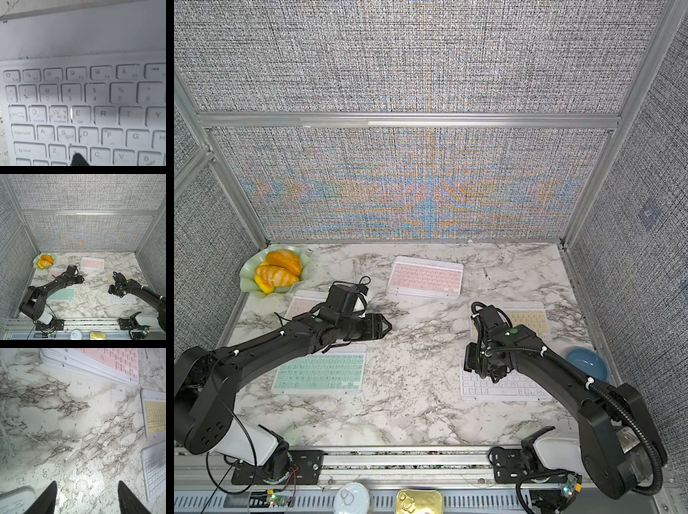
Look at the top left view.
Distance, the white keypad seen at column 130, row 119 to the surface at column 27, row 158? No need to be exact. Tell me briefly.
10 centimeters
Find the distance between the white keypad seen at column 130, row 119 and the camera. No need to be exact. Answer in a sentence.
The camera is 14 centimeters from the white keypad seen at column 130, row 119.
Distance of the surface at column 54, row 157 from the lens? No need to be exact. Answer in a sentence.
That's 15 centimeters.
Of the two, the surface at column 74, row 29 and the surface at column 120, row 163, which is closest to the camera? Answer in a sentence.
Pretty sure it's the surface at column 74, row 29.
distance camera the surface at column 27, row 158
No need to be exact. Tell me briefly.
Approximately 15 centimeters.
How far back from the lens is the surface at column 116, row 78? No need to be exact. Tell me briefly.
Roughly 13 centimeters from the viewpoint.
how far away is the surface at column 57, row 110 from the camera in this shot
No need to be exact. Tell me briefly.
13 centimeters or so.
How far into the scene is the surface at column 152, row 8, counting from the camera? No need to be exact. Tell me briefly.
Close to 12 centimeters.
